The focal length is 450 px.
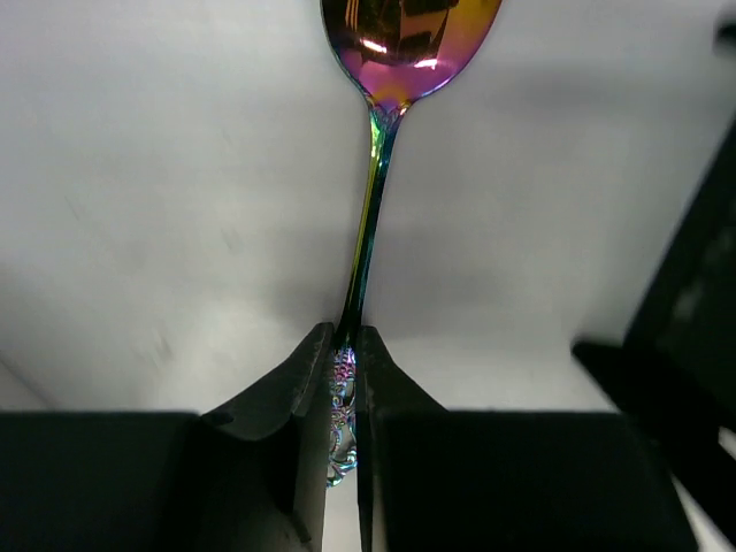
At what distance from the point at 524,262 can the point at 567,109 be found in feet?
0.148

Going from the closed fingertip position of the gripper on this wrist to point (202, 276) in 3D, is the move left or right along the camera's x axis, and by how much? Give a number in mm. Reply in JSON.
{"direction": "left", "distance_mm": 43}

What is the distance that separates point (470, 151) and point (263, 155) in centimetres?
5.7

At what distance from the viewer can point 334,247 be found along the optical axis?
0.135 metres

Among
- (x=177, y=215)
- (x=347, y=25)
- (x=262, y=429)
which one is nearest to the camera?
(x=262, y=429)

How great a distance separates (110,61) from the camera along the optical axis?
0.365ft

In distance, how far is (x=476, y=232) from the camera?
13.5 centimetres

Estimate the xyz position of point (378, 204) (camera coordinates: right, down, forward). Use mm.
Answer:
(4, -23, 128)

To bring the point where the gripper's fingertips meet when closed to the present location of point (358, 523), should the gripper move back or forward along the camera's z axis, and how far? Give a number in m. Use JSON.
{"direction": "forward", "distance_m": 0.036}

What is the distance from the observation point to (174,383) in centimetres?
15.2

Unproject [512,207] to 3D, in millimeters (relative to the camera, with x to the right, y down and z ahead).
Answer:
(44, -22, 132)

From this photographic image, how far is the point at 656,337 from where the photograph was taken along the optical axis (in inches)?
5.94

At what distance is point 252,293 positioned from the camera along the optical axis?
140 mm

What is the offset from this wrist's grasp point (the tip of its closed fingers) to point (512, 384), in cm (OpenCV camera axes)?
(5.8, 1.9, 1.0)

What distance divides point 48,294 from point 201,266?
49 mm

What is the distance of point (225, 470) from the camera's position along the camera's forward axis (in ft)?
0.154

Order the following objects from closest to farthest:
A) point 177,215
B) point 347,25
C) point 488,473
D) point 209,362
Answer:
1. point 488,473
2. point 347,25
3. point 177,215
4. point 209,362

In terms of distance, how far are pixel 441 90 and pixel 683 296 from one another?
10.4 centimetres

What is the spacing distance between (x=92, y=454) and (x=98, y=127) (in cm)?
11.3

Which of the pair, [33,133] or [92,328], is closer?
[33,133]

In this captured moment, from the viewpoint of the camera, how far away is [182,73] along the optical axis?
113 millimetres

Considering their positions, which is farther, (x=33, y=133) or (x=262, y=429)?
(x=33, y=133)

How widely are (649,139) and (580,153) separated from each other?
0.065 ft

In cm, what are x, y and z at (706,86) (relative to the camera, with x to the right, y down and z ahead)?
(9.3, -5.3, 12.0)

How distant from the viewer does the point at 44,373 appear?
0.485 feet

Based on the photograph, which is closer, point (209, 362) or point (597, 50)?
point (597, 50)

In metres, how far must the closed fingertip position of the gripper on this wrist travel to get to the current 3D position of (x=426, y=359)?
0.028
